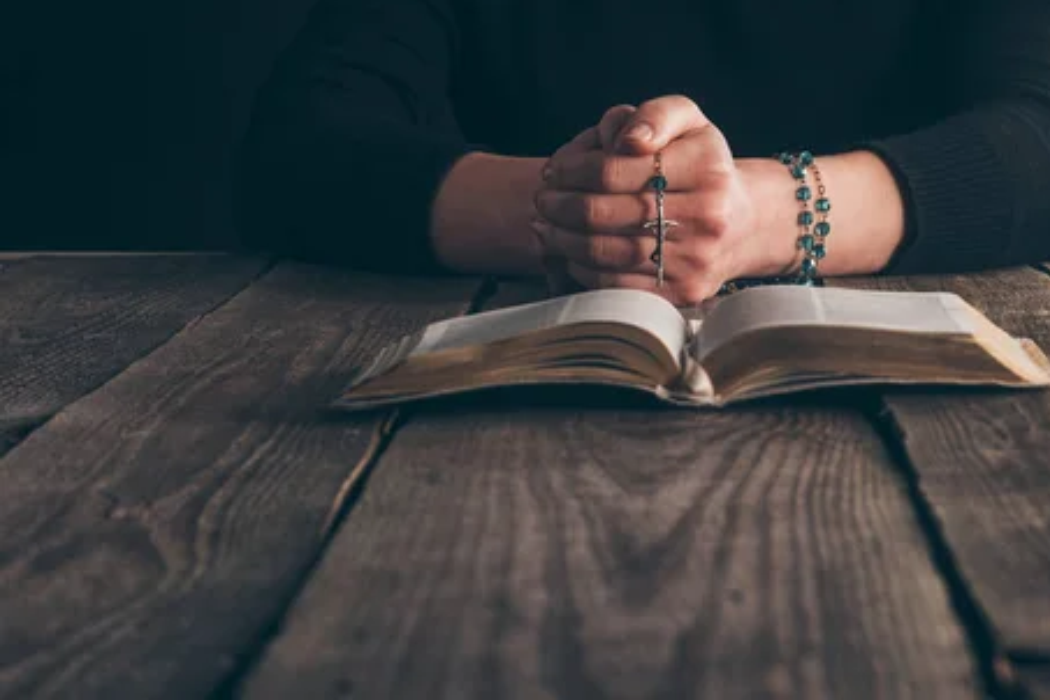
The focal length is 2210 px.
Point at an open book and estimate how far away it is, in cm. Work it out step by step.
Position in the image: (710, 348)
Endpoints: (334, 404), (1037, 348)
Apparent span = sqrt((1037 - 334)^2 + (404 - 348)^2) = 705 px
Actual span: about 28.5 cm
Depth = focal length * actual span / apparent span = 2210 * 28.5 / 705 = 89.3 cm
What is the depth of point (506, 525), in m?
0.762
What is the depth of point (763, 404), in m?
0.889
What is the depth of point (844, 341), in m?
0.891
